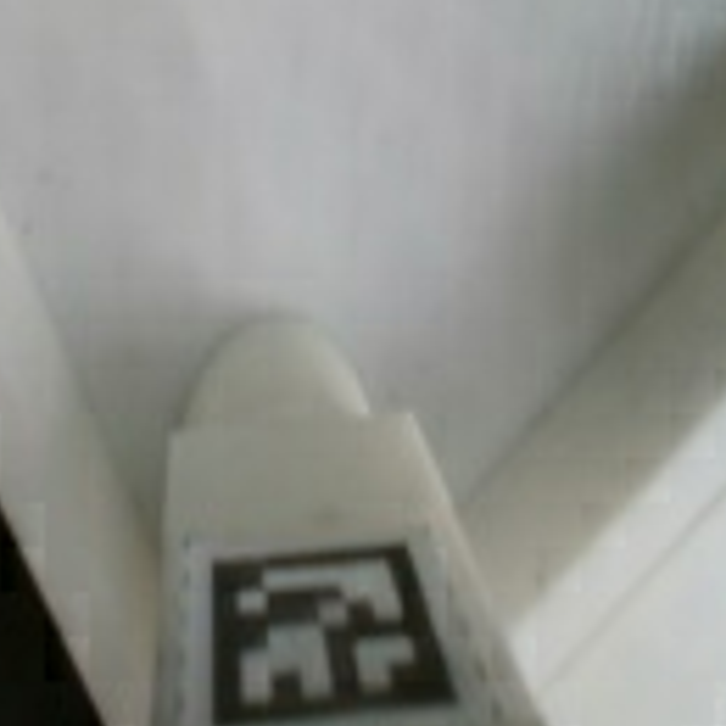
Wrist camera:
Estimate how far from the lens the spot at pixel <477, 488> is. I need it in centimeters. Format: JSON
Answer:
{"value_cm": 14.5}
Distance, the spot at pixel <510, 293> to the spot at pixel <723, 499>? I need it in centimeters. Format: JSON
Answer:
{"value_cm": 3.5}
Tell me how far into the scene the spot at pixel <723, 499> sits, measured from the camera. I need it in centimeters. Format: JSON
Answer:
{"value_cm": 12.5}
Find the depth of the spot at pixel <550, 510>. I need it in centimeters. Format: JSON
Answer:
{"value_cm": 13.1}
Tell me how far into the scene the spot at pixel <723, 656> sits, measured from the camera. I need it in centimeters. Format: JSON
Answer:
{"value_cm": 12.9}
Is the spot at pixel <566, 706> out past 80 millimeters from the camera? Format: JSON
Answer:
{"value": true}
